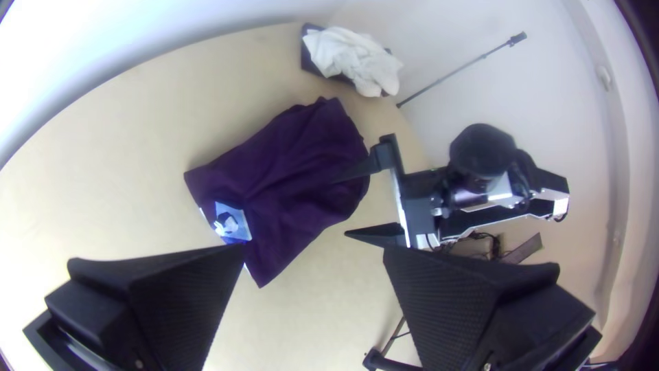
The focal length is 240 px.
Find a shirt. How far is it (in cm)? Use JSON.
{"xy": [289, 172], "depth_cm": 34.4}
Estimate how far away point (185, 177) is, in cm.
29.9
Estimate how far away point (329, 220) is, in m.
0.353
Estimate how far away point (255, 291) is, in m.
0.328
